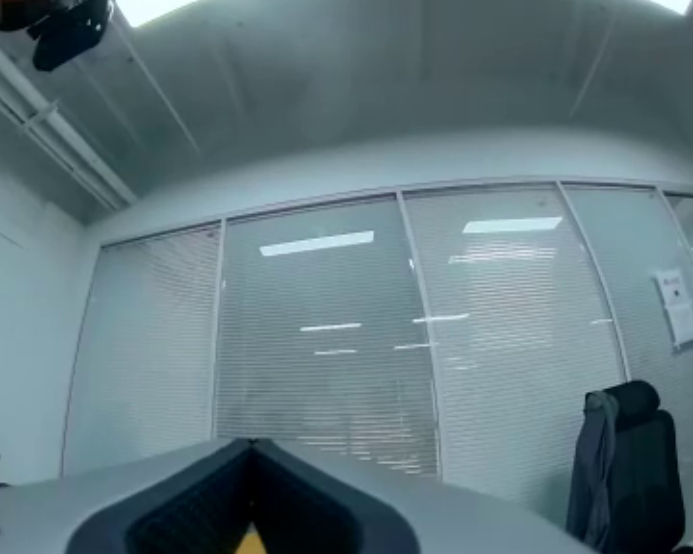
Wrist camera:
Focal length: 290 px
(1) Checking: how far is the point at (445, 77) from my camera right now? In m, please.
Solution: Roughly 2.327 meters.
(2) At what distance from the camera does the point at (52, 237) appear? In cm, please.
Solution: The camera is 148.1 centimeters from the point at (52, 237).
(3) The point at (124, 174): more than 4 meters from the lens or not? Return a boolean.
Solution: False
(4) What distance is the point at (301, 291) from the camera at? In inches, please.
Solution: Estimated at 61.0 inches.
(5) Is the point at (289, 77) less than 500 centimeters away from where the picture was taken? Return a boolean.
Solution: True
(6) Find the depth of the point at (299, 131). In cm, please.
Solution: The camera is 208.4 centimeters from the point at (299, 131).
